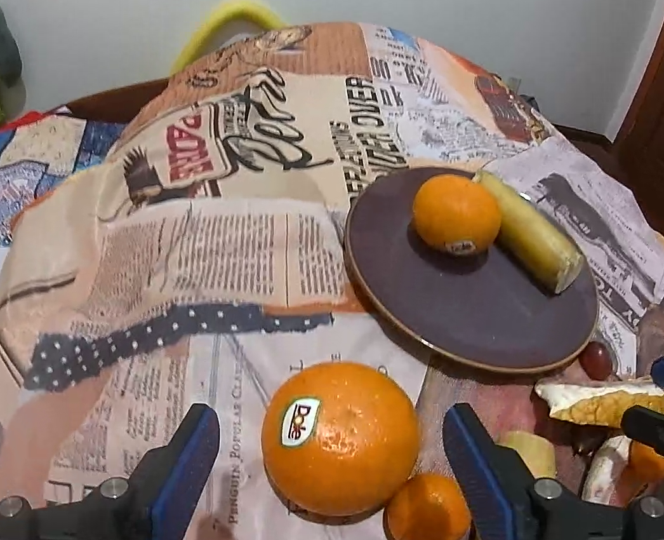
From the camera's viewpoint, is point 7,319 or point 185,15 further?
point 185,15

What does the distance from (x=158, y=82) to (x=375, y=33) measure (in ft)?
1.600

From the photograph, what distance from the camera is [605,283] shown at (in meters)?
0.268

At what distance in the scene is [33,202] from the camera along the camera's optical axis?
0.913ft

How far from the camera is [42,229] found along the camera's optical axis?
10.53 inches

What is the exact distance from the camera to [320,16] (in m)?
1.248

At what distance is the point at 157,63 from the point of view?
1.215m

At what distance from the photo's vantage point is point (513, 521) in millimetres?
60

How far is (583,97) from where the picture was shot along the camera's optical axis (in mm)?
1700

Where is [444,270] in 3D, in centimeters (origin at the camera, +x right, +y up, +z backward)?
(7.6, 0.0, -25.7)

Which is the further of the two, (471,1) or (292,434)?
(471,1)

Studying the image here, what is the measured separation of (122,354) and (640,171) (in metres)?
2.448

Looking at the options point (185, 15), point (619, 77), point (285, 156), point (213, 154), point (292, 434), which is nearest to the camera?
point (292, 434)

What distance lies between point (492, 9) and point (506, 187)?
1569 mm

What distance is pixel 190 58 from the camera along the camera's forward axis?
1.226m

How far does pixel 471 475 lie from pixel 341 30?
0.680 metres

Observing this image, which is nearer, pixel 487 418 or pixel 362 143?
pixel 487 418

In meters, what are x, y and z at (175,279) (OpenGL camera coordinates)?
(-0.094, -0.005, -0.223)

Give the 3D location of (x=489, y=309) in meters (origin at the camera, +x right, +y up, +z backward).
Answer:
(0.103, -0.024, -0.240)

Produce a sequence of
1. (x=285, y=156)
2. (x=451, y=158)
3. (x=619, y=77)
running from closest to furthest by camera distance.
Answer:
(x=285, y=156)
(x=451, y=158)
(x=619, y=77)

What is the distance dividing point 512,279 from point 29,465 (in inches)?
12.98

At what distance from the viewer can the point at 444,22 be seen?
133.5 cm

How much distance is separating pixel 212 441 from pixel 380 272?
6.21 inches
